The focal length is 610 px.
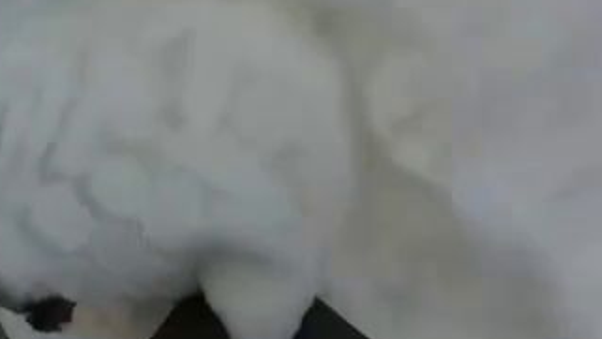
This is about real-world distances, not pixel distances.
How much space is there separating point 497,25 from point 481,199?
40 millimetres

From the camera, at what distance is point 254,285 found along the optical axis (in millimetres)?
90

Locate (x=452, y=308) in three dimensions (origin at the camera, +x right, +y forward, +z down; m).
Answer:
(0.033, 0.144, 0.031)

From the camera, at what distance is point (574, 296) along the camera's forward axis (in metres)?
0.15

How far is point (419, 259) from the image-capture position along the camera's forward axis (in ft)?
0.47

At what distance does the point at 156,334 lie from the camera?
77 millimetres

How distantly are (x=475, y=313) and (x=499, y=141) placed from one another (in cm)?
4.0

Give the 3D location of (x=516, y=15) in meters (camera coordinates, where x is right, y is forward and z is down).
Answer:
(0.048, 0.153, -0.035)

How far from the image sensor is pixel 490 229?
14.7 centimetres

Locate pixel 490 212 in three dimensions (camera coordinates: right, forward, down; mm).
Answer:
(42, 148, 10)

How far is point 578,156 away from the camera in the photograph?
0.507 ft

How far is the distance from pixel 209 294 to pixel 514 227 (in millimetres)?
84

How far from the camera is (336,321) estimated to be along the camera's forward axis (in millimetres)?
87

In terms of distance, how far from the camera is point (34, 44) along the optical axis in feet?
0.37

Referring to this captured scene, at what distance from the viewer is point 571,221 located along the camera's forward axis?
0.15m
